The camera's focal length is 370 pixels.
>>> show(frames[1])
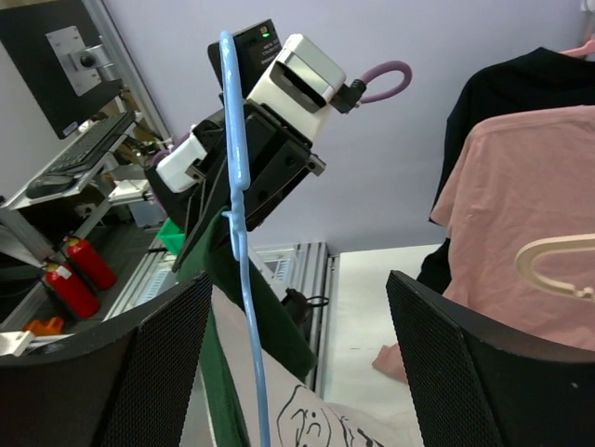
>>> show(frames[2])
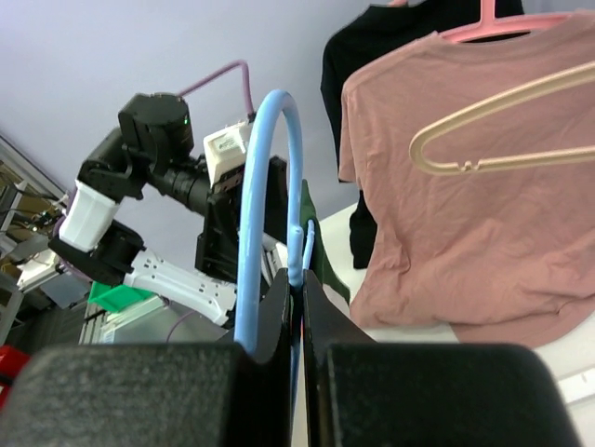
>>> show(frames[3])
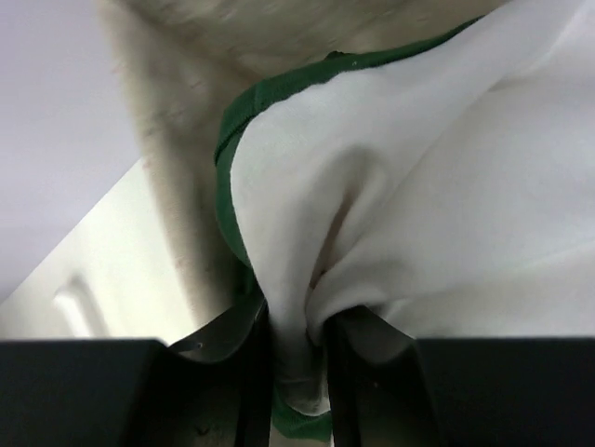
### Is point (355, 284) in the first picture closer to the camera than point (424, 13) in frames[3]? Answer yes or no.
No.

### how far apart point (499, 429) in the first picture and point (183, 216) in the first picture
22.8 in.

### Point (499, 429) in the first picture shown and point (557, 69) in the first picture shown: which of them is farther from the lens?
Point (557, 69) in the first picture shown.

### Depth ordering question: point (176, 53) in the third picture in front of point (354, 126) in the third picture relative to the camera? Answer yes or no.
No.

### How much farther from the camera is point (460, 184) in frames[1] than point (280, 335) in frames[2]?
19.4 in.

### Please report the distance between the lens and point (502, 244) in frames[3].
5.4 in.

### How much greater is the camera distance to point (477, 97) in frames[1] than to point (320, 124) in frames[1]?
11.6 in.

